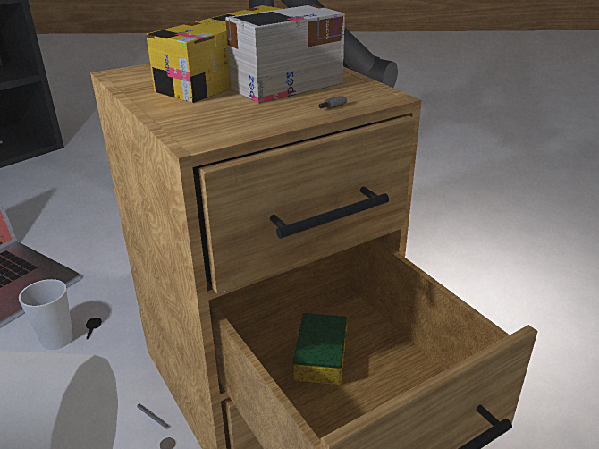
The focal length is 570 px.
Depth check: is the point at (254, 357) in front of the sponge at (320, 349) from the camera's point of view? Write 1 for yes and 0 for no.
1

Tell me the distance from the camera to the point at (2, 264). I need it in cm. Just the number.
121.1

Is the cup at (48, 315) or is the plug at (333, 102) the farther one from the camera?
cup

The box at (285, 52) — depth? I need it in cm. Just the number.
64.0

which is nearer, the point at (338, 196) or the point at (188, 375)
point at (338, 196)

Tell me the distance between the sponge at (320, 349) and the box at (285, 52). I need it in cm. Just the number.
35.6

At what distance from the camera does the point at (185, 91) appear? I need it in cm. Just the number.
64.9

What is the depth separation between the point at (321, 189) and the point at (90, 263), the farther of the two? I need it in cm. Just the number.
61.3

